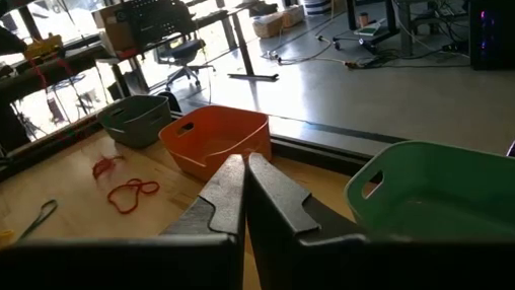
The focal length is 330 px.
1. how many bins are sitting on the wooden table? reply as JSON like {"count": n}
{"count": 3}
2. what's the side-to-side gap from the fingers to the teal-green basket at [454, 193]
Answer in cm. Tell me briefly.
Around 18.7cm right.
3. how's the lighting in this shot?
Strongly backlit, windows blown out, gripper very dark
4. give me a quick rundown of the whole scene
A dark gripper points out over a light wooden tabletop with plastic bins along its far edge and some red and dark cord lying on the left. Behind it is a workshop or office space with a grey floor, desks, an office chair, cables and cardboard boxes. Bright windows are at the upper left.
5. Please report the up or down distance, in the wrist camera image, between the gripper's pointing line and the teal-green basket at [454, 193]. Answer in cm. Tell me briefly.
Roughly 10.3cm down.
